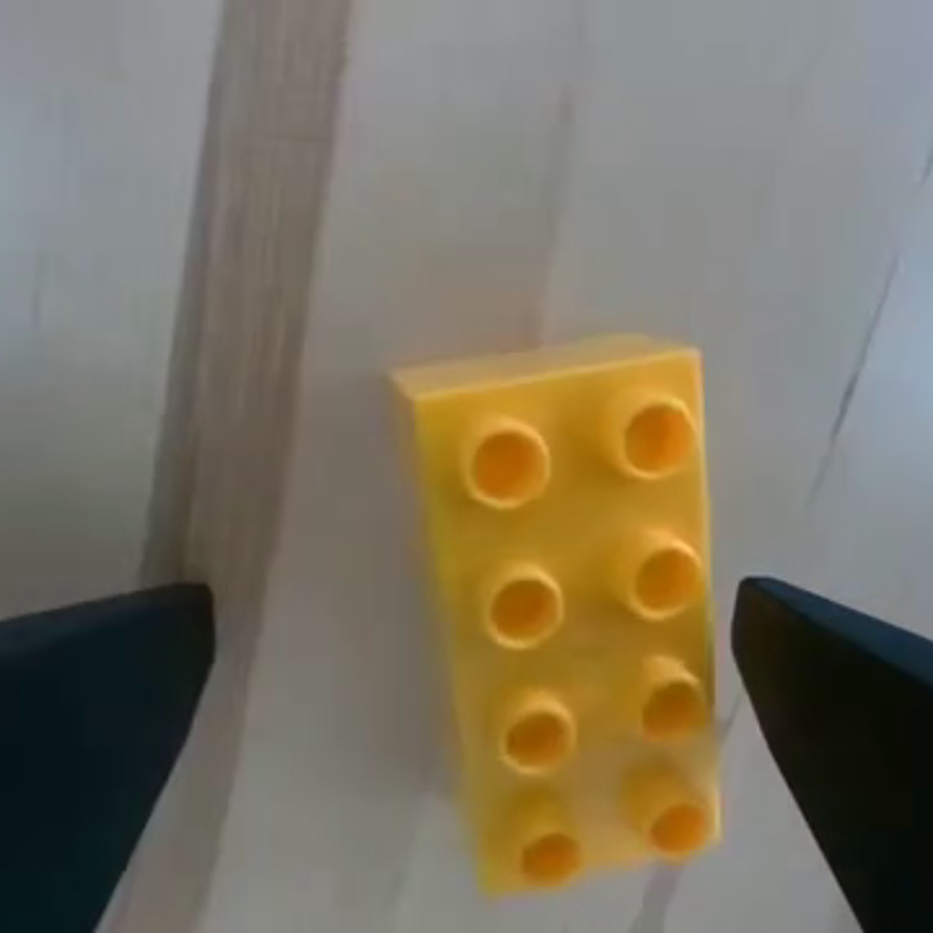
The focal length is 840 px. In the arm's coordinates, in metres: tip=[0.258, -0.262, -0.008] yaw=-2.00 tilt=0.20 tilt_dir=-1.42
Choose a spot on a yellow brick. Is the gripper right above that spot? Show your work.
Yellow brick: pixel (574, 610)
Spot straight below the gripper: (459, 620)
Offset right in the picture ≈ 0.007 m
Offset up in the picture ≈ 0.010 m
Picture right, in the arm's axes = (cos(yaw), sin(yaw)) = (cos(-2.00), sin(-2.00)) = (-0.416, -0.909)
Picture up, in the arm's axes = (-sin(yaw), cos(yaw)) = (0.909, -0.416)
Move = offset right × picture right + offset up × picture up = 0.007 × (-0.416, -0.909) + 0.010 × (0.909, -0.416) = (0.006, -0.011) m
Goal = tip + move = (0.258, -0.262) + (0.006, -0.011) = (0.264, -0.273) m
Distance to move = √(0.006² + (-0.011)²) = 0.013 m
Lined up (within 0.02 m)? 0.013 < 0.02, so yes
